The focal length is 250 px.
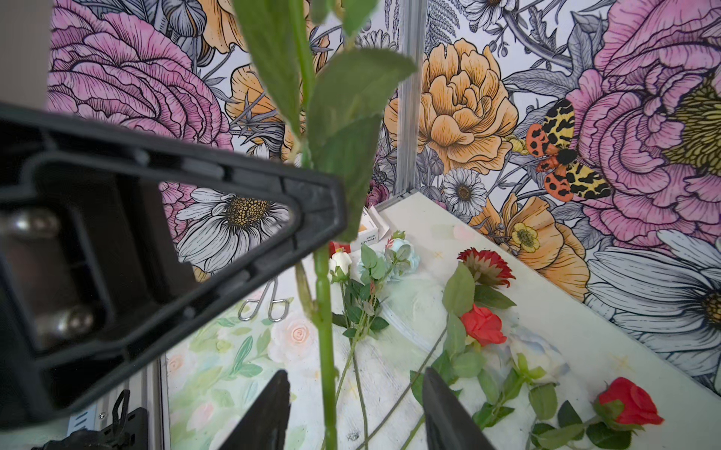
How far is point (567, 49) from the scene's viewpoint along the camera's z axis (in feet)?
1.145

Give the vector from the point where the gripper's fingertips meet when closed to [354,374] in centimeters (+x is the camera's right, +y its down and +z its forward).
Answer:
(0.1, 16.4, 32.1)

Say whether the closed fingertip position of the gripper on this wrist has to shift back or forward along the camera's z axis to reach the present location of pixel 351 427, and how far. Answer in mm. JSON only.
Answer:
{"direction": "forward", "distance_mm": 273}

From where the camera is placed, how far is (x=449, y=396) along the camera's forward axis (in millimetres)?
78

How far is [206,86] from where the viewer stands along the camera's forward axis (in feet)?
1.306

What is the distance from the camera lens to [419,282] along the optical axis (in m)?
0.541

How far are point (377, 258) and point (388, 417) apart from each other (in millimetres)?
243

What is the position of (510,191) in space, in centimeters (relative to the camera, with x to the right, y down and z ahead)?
(31.6, -8.2, 50.8)

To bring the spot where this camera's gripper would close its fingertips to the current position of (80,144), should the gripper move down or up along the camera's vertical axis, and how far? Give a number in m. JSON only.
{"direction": "up", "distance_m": 0.070}

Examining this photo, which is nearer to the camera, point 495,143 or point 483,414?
point 483,414

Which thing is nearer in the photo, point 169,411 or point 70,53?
point 70,53

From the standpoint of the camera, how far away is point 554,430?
1.089 feet

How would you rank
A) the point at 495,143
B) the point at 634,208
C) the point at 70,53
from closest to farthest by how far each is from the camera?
the point at 70,53
the point at 634,208
the point at 495,143

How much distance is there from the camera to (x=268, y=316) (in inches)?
19.65

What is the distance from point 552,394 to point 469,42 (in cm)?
54.8

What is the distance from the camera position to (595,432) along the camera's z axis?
339mm

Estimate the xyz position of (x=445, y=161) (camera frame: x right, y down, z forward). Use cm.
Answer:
(22.4, -16.9, 61.9)

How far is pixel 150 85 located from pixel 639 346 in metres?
0.859

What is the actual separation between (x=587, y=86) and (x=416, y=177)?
41.6cm

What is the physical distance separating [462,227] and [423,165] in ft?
0.635

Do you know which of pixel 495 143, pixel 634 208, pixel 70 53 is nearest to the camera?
pixel 70 53

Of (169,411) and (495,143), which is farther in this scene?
(495,143)

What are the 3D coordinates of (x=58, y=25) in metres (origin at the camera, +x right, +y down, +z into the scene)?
(-0.346, -0.231, 0.296)

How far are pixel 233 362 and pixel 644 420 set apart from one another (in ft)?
1.961

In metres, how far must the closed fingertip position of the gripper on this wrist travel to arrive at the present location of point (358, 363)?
0.365

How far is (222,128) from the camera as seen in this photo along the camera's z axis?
0.441 m

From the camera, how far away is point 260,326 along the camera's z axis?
49.1 cm
